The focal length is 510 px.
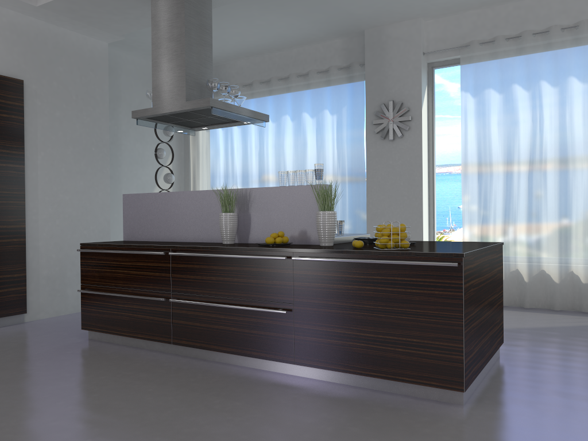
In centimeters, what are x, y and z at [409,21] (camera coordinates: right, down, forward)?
(143, -248, 634)

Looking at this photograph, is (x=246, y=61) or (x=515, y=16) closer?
(x=515, y=16)

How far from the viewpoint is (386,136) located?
257 inches

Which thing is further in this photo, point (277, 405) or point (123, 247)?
point (123, 247)

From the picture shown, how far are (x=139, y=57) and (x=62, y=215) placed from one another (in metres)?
3.15

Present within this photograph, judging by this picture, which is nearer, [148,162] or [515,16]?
[515,16]

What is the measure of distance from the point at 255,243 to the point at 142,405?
1.53 metres

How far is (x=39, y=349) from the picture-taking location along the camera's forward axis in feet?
13.6

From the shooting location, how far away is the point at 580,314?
5390mm

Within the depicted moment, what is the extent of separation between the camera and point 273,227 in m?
3.98

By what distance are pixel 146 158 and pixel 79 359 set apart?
4489mm

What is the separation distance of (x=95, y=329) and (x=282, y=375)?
1.91 metres

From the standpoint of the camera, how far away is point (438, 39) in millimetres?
6305

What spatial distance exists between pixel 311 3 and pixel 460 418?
4.77 metres

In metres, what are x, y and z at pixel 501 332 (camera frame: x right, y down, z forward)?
(1.54, 0.83, 3.79)

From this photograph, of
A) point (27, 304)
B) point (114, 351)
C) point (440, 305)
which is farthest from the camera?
point (27, 304)

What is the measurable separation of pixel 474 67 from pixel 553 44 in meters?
0.84

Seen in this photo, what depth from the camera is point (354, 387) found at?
3162 millimetres

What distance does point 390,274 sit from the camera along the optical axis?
299 cm

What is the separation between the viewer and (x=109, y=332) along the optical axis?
429 cm

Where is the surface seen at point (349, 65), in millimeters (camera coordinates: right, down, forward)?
(753, -2090, 6852)

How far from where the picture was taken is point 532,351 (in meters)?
3.96

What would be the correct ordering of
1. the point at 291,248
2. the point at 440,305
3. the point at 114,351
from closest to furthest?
the point at 440,305 < the point at 291,248 < the point at 114,351
